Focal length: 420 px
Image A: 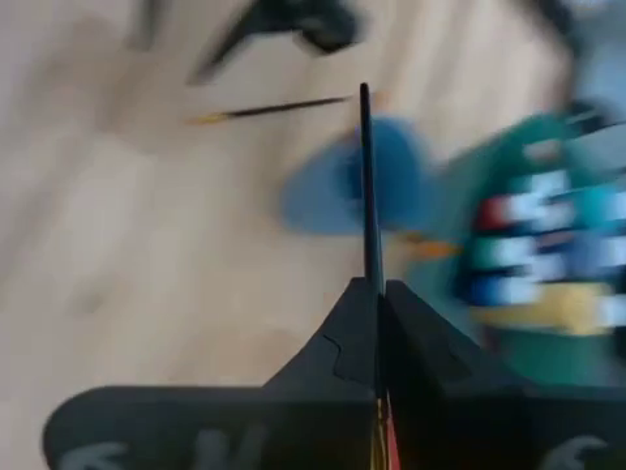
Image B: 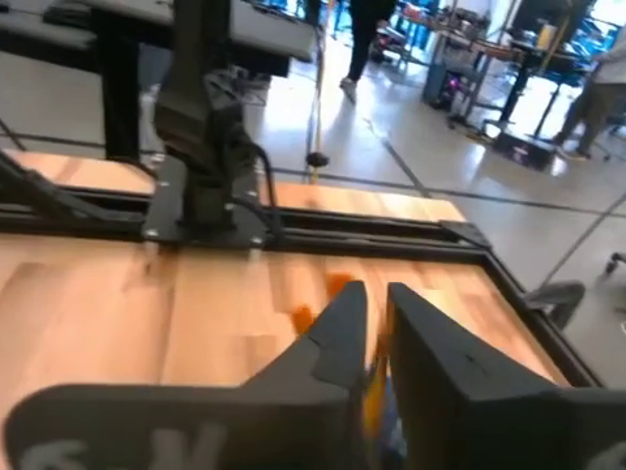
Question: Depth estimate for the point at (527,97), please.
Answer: 441.2 centimetres

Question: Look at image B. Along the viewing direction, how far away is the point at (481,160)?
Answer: 372.2 centimetres

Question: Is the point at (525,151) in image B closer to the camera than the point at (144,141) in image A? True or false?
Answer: false

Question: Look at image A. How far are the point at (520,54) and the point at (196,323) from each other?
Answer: 57.6 centimetres

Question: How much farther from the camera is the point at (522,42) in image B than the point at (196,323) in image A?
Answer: 375.0 centimetres

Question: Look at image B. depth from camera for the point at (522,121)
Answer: 443.7 centimetres

